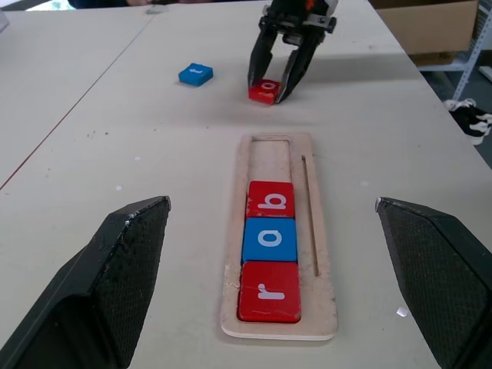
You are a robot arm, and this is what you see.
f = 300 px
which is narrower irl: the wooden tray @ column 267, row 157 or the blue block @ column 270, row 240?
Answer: blue block
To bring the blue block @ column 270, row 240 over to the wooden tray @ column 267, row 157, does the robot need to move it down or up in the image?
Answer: up
